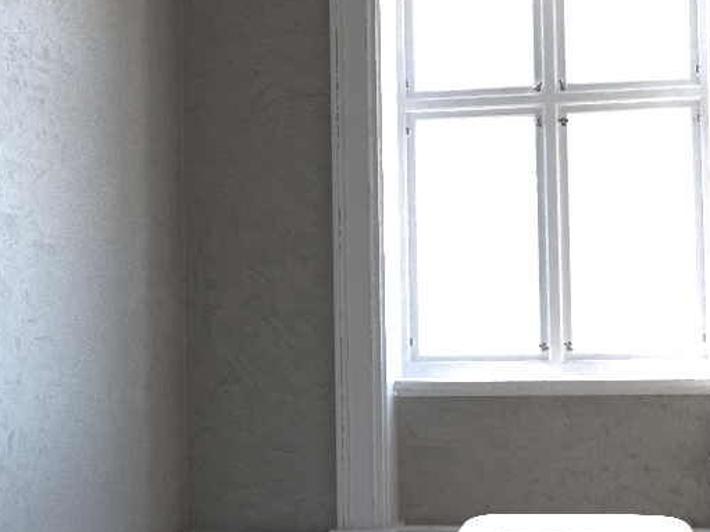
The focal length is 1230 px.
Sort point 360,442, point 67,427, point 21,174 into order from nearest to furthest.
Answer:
1. point 21,174
2. point 67,427
3. point 360,442

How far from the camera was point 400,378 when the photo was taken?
537 centimetres

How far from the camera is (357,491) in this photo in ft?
16.5

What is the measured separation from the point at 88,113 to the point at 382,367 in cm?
158

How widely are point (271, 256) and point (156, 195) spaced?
55cm

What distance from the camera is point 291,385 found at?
5.13 meters

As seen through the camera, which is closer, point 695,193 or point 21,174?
point 21,174

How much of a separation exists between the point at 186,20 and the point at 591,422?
7.92ft

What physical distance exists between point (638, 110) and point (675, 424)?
1353mm

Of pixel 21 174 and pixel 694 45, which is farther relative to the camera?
pixel 694 45

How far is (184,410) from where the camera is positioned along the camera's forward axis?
5.21 m

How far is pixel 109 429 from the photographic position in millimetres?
4438

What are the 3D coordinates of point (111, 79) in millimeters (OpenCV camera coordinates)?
(-889, -682, 4548)

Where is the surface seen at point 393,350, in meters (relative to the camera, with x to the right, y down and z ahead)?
(0.17, 0.36, 5.22)

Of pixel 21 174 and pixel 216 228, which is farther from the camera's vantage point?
pixel 216 228

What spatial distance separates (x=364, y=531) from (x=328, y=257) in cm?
113

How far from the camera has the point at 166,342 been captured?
502cm

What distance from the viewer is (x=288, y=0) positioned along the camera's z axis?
521 cm

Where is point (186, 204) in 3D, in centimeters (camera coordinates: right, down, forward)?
(-71, -26, 525)

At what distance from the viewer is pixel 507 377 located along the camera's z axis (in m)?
5.31

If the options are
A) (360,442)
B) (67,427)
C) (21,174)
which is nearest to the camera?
(21,174)

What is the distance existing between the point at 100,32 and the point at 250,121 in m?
0.92

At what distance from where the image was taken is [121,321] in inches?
180
